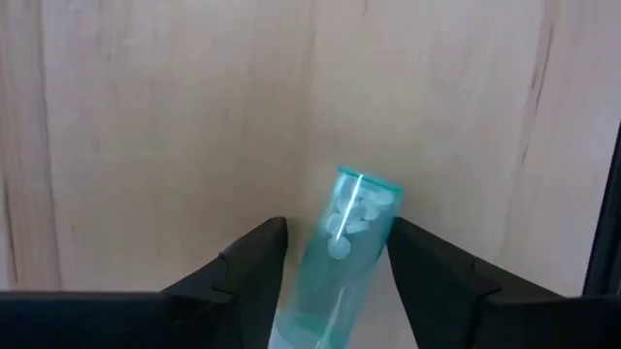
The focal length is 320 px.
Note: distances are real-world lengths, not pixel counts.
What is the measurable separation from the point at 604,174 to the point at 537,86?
0.057 metres

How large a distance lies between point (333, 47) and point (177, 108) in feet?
0.177

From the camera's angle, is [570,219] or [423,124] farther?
[570,219]

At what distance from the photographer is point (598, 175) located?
5.54 inches

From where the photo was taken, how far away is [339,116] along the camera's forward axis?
0.109 meters

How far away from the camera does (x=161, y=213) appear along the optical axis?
0.100 meters

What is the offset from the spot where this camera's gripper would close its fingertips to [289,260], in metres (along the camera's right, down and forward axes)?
(-0.018, 0.011, 0.003)

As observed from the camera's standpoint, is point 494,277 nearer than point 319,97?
Yes

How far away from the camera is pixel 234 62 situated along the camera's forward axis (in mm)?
98

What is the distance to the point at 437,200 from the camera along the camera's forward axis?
0.123 meters

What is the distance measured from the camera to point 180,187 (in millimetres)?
100

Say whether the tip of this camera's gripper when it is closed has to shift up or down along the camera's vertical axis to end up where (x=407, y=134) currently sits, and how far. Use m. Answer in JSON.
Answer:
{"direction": "up", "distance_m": 0.035}

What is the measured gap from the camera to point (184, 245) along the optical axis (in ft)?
0.340

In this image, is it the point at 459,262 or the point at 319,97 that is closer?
the point at 459,262

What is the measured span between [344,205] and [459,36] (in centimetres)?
7.6

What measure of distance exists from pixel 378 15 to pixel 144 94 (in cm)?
8.0

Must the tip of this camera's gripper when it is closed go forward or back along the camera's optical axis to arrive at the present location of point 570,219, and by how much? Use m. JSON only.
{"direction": "forward", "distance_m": 0.032}

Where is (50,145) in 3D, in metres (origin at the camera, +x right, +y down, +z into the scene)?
(-0.076, -0.009, 0.090)

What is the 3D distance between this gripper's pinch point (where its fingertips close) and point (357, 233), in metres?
0.012

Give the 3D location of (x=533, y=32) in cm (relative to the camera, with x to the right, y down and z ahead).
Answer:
(8.6, -5.6, 12.1)

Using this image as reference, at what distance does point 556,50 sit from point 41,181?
0.188 meters

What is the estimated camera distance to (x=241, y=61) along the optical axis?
3.88 inches

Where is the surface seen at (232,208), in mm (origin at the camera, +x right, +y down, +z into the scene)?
(-27, 11, 105)

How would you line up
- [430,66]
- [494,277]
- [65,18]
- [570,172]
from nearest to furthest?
[494,277]
[65,18]
[430,66]
[570,172]

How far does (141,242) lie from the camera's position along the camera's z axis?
10.0 cm

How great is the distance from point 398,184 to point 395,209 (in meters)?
0.018

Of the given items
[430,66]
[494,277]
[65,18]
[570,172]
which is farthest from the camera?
[570,172]
